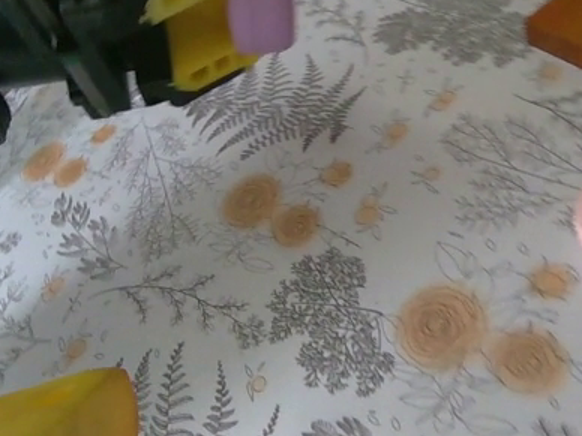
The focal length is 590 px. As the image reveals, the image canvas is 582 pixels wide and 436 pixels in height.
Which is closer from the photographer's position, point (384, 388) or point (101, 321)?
point (384, 388)

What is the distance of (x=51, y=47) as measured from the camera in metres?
0.212

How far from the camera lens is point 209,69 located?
10.17 inches

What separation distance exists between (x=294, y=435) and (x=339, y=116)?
0.195m

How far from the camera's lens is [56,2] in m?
0.201

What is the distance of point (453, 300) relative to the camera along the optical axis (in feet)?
0.888

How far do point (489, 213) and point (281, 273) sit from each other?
0.115 meters

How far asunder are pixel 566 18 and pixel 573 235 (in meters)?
0.136

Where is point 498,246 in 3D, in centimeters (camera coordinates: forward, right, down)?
(27.5, 10.0, 1.4)

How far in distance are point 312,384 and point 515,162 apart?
0.499 feet

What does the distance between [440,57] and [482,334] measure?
19.1cm

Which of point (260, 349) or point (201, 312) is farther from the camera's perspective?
point (201, 312)

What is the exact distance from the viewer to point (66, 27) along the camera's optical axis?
205 mm

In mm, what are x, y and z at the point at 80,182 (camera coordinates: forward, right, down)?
(454, -155, -28)

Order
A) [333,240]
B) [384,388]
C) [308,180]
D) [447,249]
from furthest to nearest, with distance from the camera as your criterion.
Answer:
[308,180] > [333,240] > [447,249] > [384,388]

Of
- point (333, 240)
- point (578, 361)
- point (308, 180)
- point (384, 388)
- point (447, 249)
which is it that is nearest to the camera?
point (578, 361)

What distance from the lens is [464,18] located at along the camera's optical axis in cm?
37.6

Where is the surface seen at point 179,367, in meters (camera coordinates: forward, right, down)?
(0.319, -0.057, 0.077)

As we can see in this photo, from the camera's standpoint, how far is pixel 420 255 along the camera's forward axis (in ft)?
0.958

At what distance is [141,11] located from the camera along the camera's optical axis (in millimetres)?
207

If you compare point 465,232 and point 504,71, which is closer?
point 465,232

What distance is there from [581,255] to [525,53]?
0.143 meters

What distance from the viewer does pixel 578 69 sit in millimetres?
312
